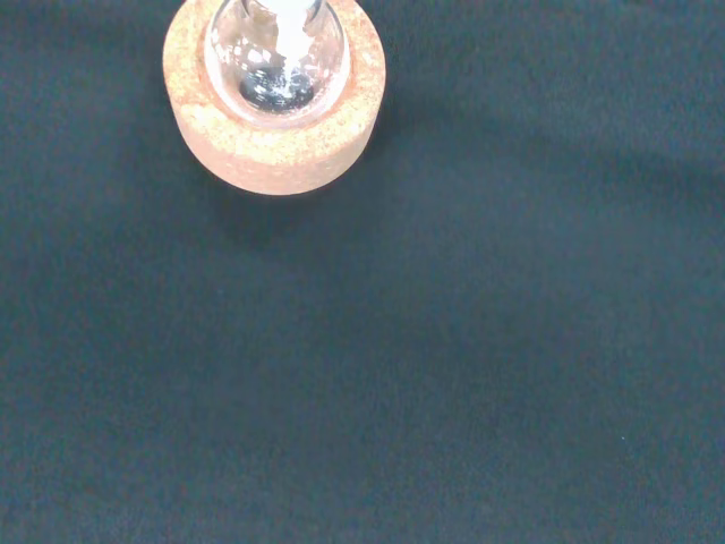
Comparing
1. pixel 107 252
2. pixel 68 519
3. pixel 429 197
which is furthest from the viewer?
pixel 429 197

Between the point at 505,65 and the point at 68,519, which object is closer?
the point at 68,519

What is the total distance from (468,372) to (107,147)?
0.160m

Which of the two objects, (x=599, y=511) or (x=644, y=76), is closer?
(x=599, y=511)

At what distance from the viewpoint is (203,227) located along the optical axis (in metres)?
0.259

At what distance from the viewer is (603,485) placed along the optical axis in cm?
25.7

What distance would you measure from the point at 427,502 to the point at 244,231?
0.392 feet

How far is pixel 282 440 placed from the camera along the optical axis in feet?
0.805

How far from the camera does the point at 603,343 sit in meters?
0.270

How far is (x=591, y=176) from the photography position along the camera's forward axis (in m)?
0.287

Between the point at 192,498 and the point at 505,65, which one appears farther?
the point at 505,65

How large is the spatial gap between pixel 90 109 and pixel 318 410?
14.2cm

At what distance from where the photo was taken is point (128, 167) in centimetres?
26.1

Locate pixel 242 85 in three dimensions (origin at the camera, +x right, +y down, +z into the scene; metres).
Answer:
(-0.041, -0.064, 0.235)

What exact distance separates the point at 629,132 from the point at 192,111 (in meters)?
0.179

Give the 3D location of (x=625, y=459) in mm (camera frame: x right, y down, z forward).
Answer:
(97, 70, 261)

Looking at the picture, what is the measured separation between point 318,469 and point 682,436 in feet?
0.456

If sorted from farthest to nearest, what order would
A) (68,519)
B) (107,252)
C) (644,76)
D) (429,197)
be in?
1. (644,76)
2. (429,197)
3. (107,252)
4. (68,519)

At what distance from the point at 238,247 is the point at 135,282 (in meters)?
0.039

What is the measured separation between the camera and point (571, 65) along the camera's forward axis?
0.976ft

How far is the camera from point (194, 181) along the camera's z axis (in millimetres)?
263

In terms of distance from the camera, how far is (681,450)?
265 mm

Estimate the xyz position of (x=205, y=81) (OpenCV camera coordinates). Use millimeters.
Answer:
(-55, -66, 238)
